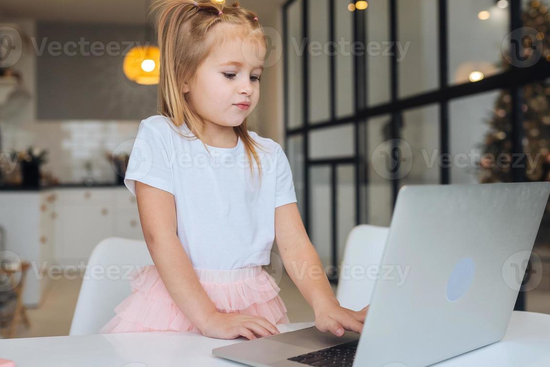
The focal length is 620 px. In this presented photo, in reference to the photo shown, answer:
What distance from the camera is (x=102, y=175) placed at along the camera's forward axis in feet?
21.5

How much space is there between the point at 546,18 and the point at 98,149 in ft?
16.5

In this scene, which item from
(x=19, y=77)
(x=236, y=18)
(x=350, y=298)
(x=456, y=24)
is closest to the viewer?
(x=236, y=18)

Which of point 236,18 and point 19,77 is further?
point 19,77

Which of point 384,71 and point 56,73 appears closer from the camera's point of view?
point 384,71

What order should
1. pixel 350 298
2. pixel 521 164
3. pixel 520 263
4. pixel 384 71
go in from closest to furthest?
pixel 520 263
pixel 350 298
pixel 521 164
pixel 384 71

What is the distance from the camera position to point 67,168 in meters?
6.50

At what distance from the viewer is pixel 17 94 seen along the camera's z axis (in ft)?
20.5

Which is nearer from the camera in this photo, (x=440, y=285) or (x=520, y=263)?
(x=440, y=285)

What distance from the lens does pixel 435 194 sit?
0.59m

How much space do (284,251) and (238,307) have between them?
13cm

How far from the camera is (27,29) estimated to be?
6211mm

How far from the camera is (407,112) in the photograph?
141 inches

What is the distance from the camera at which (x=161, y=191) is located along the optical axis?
38.6 inches

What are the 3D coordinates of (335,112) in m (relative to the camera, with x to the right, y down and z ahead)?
(0.46, -0.54, 4.67)

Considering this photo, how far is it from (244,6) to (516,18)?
3.63 m

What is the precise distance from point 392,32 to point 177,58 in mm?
2895

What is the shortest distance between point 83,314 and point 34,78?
5.74 m

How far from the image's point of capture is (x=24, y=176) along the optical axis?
15.7ft

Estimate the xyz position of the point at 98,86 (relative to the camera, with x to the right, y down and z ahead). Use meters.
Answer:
(-1.80, -0.99, 6.37)

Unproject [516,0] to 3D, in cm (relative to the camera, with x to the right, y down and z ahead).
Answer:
(101, -77, 254)

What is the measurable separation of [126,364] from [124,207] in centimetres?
530

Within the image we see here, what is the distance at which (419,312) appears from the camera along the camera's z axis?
25.3 inches
